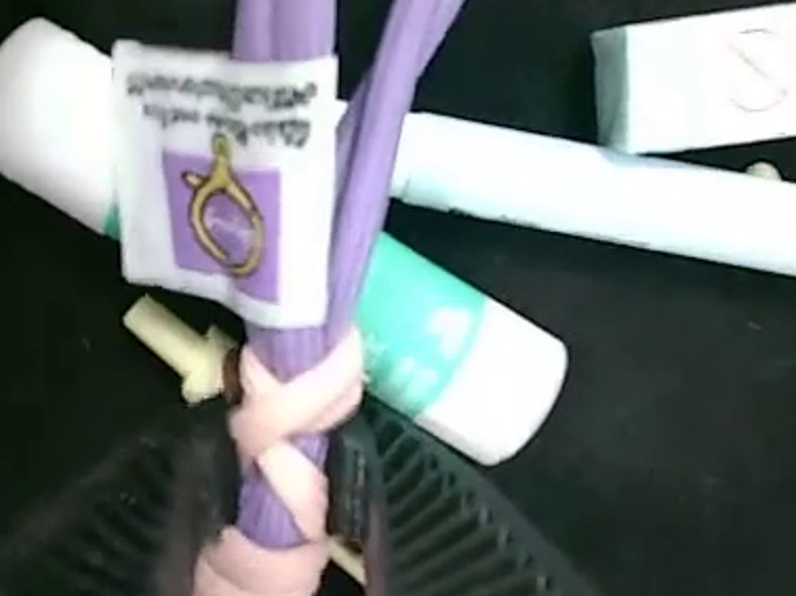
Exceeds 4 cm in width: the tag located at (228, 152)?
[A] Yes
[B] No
B
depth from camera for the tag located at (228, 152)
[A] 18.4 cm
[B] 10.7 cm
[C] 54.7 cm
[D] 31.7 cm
B
